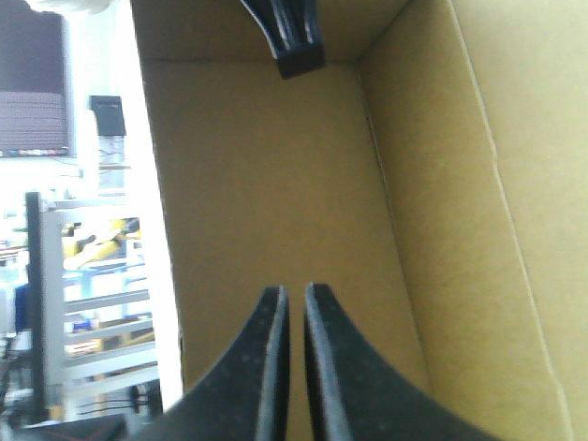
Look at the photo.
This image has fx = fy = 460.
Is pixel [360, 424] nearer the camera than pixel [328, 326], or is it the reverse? Pixel [360, 424]
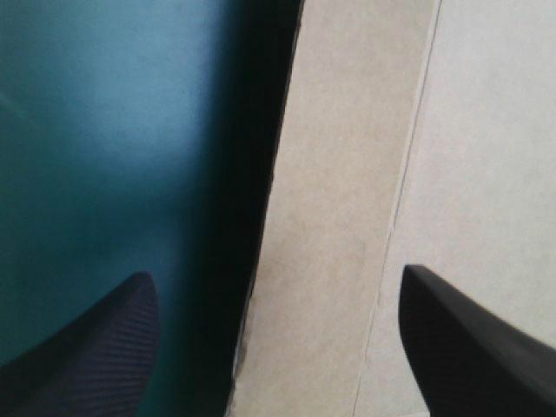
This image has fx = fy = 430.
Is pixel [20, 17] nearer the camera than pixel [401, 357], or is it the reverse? Pixel [20, 17]
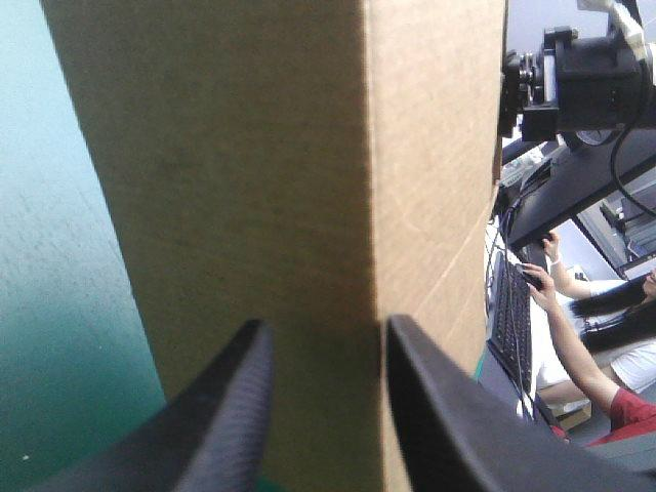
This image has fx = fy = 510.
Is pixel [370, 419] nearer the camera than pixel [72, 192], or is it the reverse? Pixel [370, 419]
